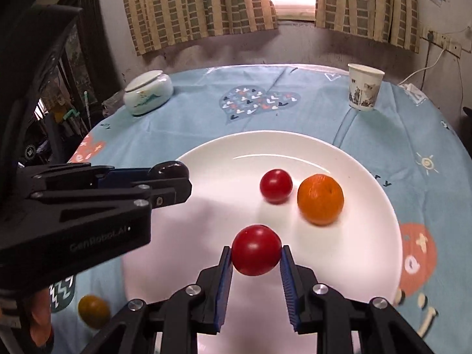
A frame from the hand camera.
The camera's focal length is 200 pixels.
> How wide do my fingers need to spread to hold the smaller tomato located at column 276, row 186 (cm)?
3.2 cm
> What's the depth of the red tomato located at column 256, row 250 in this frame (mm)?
111 mm
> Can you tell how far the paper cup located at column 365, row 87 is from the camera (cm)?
27.5 cm
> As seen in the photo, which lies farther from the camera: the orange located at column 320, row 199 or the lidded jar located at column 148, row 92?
The lidded jar
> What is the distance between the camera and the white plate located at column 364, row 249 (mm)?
158 mm
